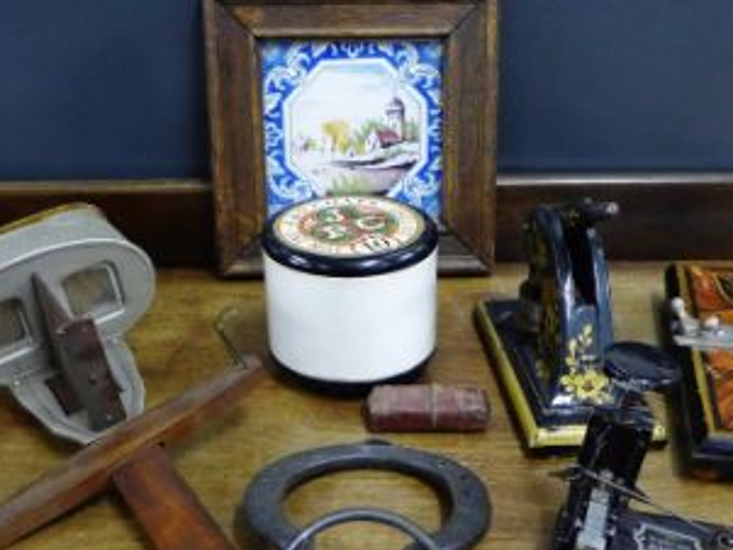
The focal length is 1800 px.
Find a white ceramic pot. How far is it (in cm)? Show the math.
Pixel: (351, 290)
Endpoints: (344, 198), (359, 385)
Apparent size = sqrt((359 - 344)^2 + (385 - 198)^2) = 188 px
True size: about 9.8 cm
Distance from the camera = focal length * true size / apparent size = 1800 * 9.8 / 188 = 93.8 cm
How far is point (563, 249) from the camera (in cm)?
93.5
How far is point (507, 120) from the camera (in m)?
1.07
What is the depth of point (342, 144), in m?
1.05
